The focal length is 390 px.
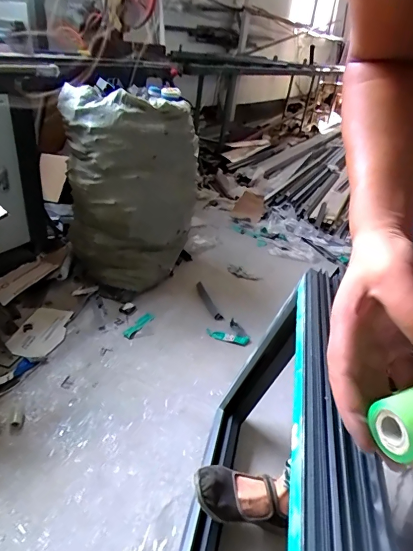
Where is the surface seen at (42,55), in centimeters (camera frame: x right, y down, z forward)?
(-65.5, -87.9, 155.0)

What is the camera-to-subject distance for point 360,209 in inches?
12.28

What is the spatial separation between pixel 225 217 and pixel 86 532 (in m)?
1.660

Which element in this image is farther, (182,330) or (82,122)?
(182,330)

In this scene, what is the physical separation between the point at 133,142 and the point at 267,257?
89.2 centimetres

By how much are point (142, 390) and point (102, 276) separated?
1.863 ft

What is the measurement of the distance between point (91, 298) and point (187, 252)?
48.9 cm

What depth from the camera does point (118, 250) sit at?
1448mm

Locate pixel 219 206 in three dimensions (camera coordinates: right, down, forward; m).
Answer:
(0.072, -0.392, 2.213)

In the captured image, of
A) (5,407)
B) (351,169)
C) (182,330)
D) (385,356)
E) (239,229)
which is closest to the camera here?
(385,356)

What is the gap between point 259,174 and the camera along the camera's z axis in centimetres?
259.7

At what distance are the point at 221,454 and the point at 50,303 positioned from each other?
84.2cm

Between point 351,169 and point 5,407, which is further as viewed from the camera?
point 5,407

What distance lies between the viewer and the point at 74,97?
1158 millimetres

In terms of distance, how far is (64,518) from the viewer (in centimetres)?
73.6

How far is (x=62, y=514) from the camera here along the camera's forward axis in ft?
2.437

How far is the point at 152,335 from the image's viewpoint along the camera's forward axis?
4.083 feet

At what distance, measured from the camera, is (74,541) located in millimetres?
703

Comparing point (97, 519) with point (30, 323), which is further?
point (30, 323)

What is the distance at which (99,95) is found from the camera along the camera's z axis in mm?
1149

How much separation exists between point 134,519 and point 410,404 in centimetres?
69.7

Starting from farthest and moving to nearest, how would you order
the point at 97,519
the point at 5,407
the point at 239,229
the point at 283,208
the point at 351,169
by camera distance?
the point at 283,208, the point at 239,229, the point at 5,407, the point at 97,519, the point at 351,169

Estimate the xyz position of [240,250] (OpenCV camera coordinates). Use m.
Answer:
(0.159, -0.117, 1.846)
